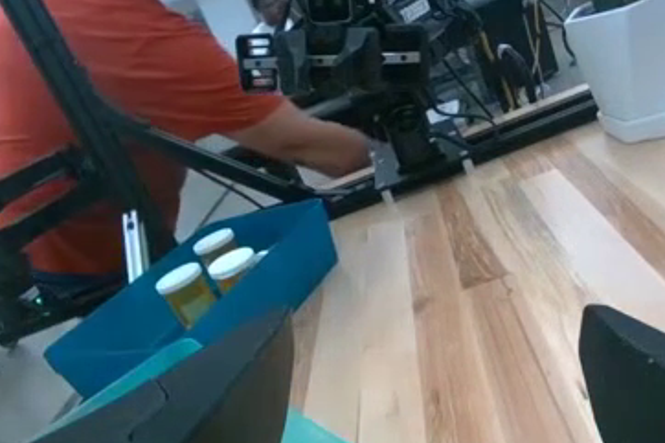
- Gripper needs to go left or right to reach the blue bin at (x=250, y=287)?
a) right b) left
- b
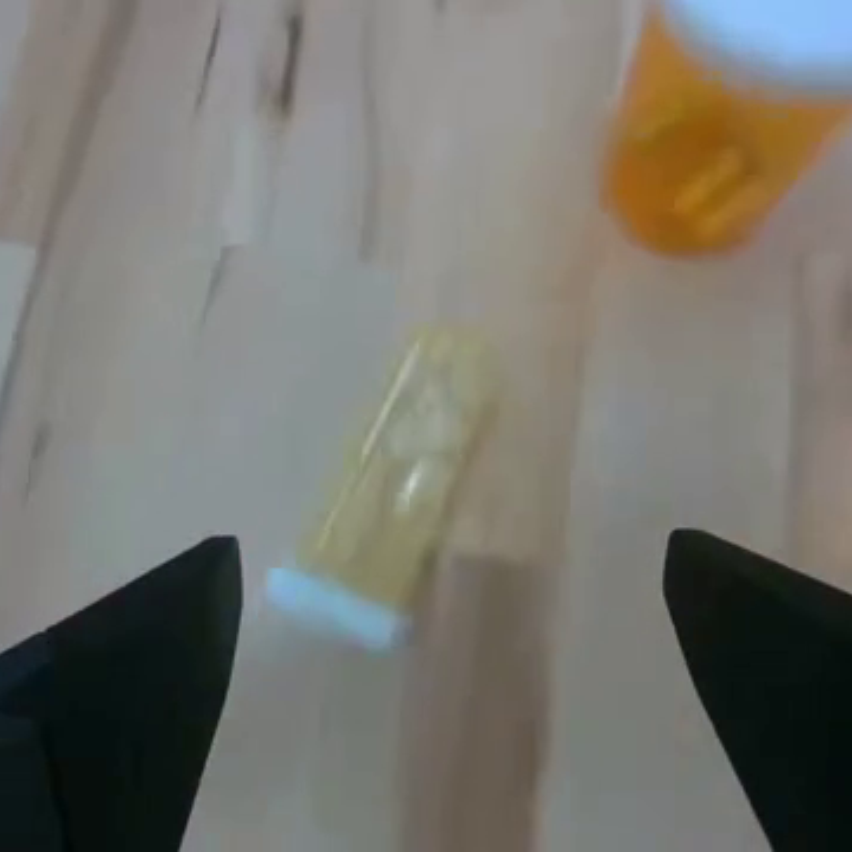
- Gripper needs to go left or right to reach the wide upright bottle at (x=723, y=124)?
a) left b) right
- b
